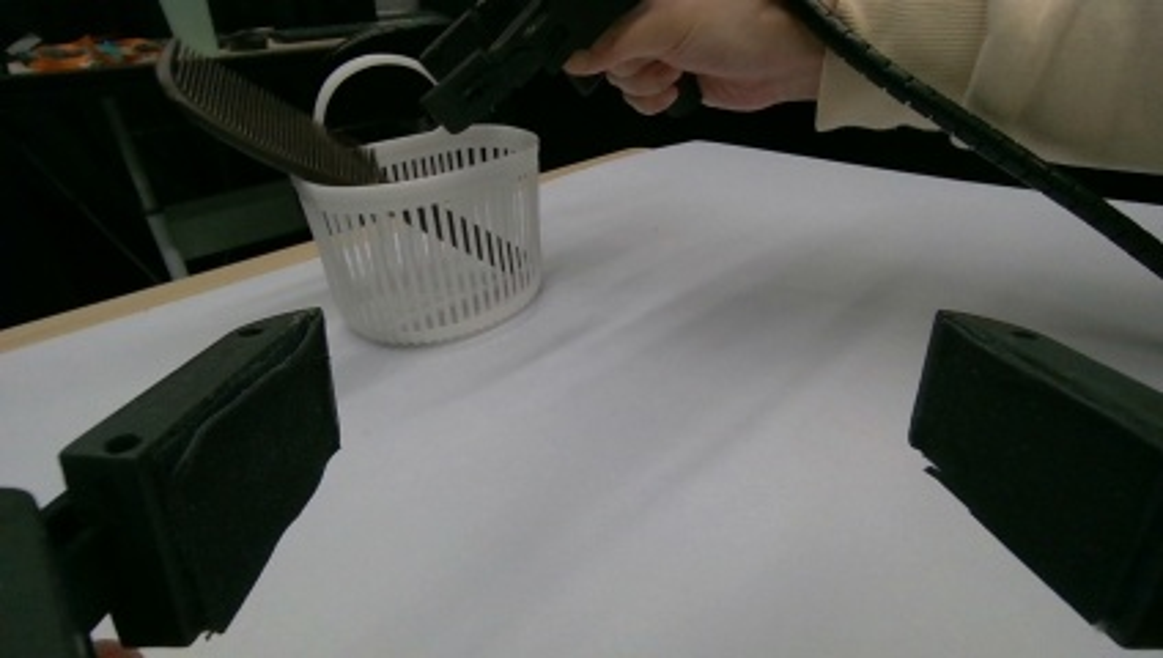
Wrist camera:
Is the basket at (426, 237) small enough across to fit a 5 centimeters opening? no
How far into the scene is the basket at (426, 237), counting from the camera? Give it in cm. 30.3
